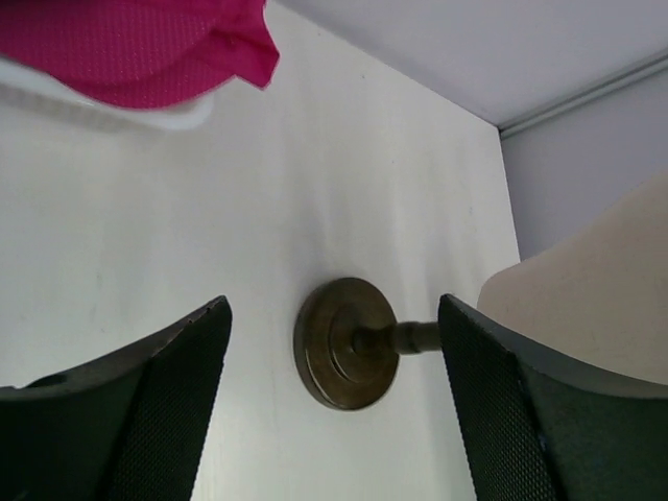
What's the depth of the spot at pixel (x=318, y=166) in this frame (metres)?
Approx. 0.526 metres.
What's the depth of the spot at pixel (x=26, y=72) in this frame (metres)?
Approx. 0.239 metres.
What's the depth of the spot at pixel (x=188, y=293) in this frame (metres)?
Approx. 0.384 metres.
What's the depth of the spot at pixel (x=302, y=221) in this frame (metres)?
Approx. 0.490 metres.
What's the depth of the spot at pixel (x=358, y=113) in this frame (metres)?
Approx. 0.599 metres.
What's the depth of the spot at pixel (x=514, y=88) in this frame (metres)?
Approx. 0.803 metres.
